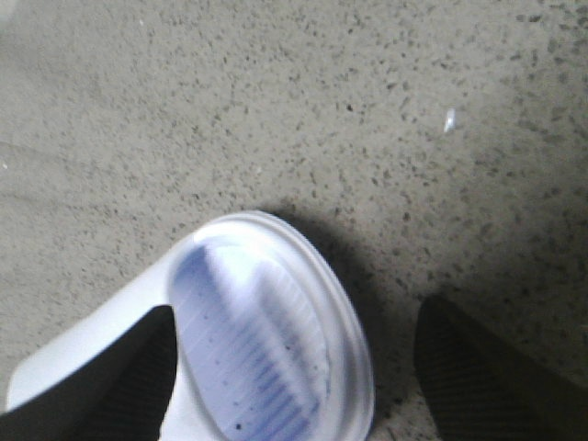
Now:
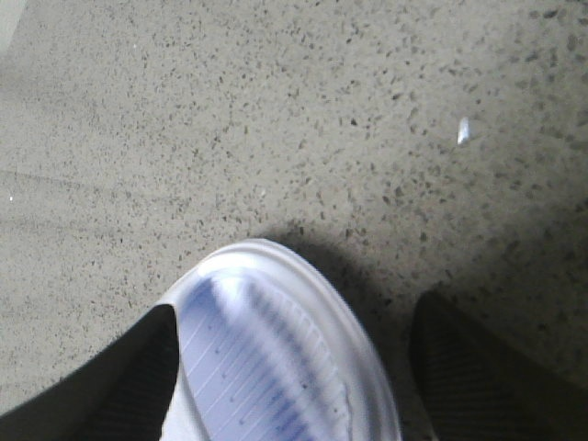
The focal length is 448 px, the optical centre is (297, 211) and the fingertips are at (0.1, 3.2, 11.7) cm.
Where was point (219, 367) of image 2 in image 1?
[207, 332]
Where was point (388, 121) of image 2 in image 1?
[381, 108]
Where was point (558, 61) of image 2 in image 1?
[538, 61]
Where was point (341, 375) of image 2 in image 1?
[323, 335]
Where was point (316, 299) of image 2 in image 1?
[307, 269]
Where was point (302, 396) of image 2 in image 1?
[285, 356]
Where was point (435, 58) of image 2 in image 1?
[429, 52]
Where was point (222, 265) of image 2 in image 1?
[217, 232]
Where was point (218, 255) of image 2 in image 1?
[213, 224]
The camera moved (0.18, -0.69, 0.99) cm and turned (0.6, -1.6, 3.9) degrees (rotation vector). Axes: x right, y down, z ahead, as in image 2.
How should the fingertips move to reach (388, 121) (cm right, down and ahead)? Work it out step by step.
In image 1: (381, 108)
Lens distortion: small
With the camera's turn undone = (381, 108) rotated by (-0.6, 1.6, -3.9) degrees = (387, 106)
Shift in y = 106 - 121 = -15 px
Pixels from centre = 106 - 211 = -105 px
Depth = (focal length * move down - pixels from centre * move ahead) / shift = (448 * (-0.69) - (-105) * 0.99) / (-15) = (-309.12 - (-103.95)) / (-15) = -205.17 / (-15) = 13.7 cm
Right of the camera = (x - centre x) * depth / focal length = (388 - 297) * 13.7 / 448 = 2.8 cm
Down from the camera = (y - centre y) * depth / focal length = (121 - 211) * 13.7 / 448 = -2.8 cm
Offset = (right, down, depth) - fingertips = (2.8, -2.8, 13.7) - (0.1, 3.2, 11.7) = (2.7, -6.0, 2.0) cm
Between the fingers? no
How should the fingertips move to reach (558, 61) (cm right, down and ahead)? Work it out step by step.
In image 1: (538, 61)
Lens distortion: small
With the camera's turn undone = (538, 61) rotated by (-0.6, 1.6, -3.9) degrees = (543, 47)
Shift in x = 543 - 558 = -15 px
Pixels from centre = 543 - 297 = 246 px
Depth = (focal length * move right - pixels from centre * move ahead) / shift = (448 * 0.18 - 246 * 0.99) / (-15) = (80.64 - 243.54) / (-15) = -162.9 / (-15) = 10.9 cm
Right of the camera = (x - centre x) * depth / focal length = (558 - 297) * 10.9 / 448 = 6.4 cm
Down from the camera = (y - centre y) * depth / focal length = (61 - 211) * 10.9 / 448 = -3.6 cm
Offset = (right, down, depth) - fingertips = (6.4, -3.6, 10.9) - (0.1, 3.2, 11.7) = (6.3, -6.8, -0.8) cm
Between the fingers? no
